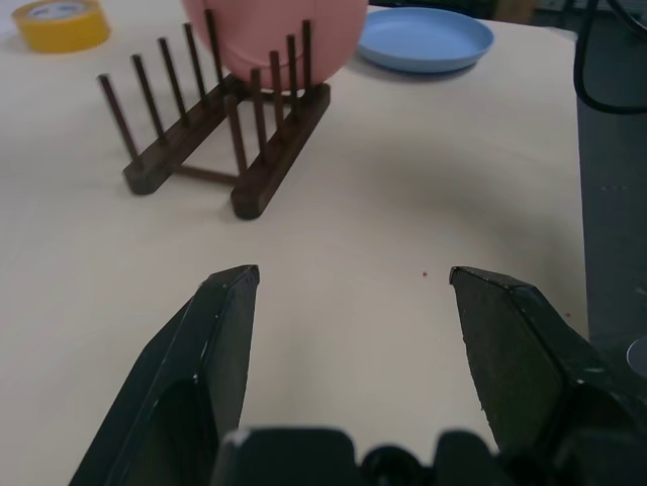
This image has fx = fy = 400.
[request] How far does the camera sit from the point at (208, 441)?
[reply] 6.6 cm
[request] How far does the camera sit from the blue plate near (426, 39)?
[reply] 53.8 cm
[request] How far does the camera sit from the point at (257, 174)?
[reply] 31.3 cm
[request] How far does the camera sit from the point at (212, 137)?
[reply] 39.0 cm
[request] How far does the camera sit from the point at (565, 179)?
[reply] 34.2 cm
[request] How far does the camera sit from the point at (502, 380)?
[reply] 7.7 cm
